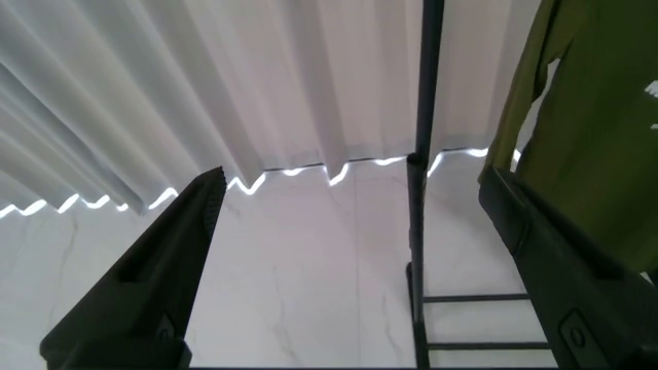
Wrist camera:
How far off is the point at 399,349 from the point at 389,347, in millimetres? 31 mm
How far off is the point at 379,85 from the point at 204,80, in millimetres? 635 mm
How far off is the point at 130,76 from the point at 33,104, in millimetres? 410 mm
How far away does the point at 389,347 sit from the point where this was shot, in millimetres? 1018 mm
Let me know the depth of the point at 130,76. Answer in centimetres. 110.3 cm
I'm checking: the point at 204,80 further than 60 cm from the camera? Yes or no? yes
